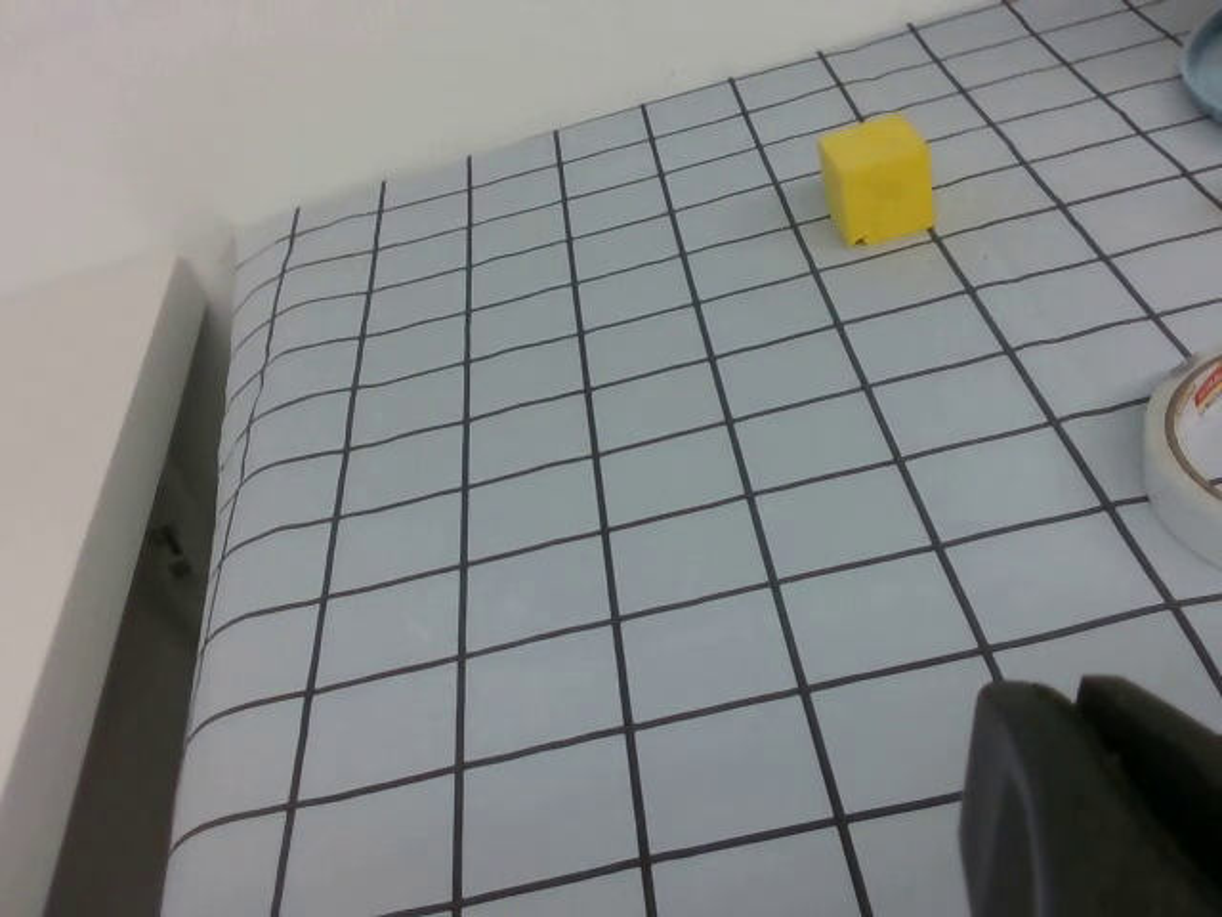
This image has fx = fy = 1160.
Measured from the camera, the closer of the tape roll and the yellow cube is the tape roll.
The yellow cube at (x=877, y=182) and the tape roll at (x=1194, y=449) sit about 0.17 meters from each other.
